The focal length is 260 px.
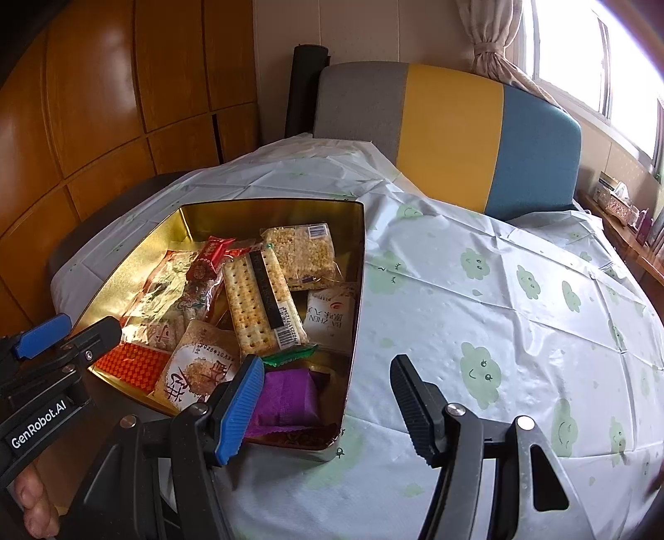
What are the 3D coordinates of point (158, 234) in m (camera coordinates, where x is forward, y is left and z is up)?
(0.292, 0.232, 0.078)

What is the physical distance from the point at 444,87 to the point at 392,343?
95.1 centimetres

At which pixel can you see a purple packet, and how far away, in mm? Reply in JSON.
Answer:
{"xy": [286, 398], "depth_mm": 143}

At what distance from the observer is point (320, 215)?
31.4 centimetres

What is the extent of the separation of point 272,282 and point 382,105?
3.054ft

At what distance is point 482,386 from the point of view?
0.596ft

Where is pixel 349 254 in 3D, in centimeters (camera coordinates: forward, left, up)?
(29.7, -2.8, 4.2)

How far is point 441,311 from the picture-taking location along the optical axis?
24.3cm

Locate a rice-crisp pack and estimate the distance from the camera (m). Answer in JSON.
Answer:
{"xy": [301, 251], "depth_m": 0.249}

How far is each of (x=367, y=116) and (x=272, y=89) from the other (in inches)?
28.01

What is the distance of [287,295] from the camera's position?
18.9 centimetres

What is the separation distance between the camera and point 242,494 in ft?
0.415

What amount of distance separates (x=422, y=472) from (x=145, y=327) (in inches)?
11.28

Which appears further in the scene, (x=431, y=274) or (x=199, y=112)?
(x=199, y=112)

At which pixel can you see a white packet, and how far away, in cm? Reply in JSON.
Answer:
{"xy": [329, 313], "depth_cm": 20.9}

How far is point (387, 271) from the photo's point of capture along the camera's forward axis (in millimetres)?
280

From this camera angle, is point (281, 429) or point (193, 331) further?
point (193, 331)

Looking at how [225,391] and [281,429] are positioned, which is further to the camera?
[281,429]

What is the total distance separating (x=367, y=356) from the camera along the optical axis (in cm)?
20.6

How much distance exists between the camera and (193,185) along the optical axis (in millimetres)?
538
